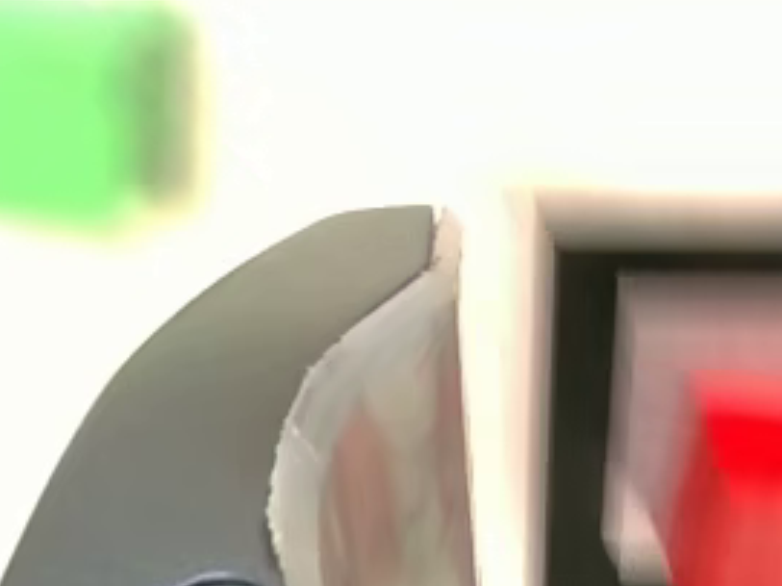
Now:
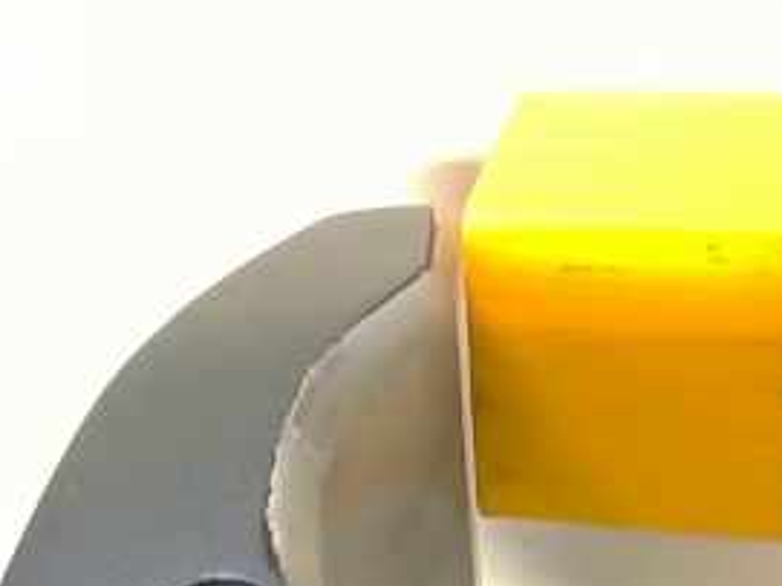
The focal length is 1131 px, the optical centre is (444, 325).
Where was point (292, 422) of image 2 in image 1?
moved
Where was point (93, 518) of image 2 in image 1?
on the gripper
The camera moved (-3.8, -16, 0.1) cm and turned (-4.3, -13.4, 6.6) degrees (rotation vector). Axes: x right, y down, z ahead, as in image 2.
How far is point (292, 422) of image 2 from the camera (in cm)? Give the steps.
Same point in image 1: it moved, so can't triangulate
Depth by eye ≈ 8.5 cm
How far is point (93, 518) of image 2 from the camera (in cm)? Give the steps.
Same point in image 1: it moves with the camera, so can't triangulate
Depth by eye ≈ 7.9 cm
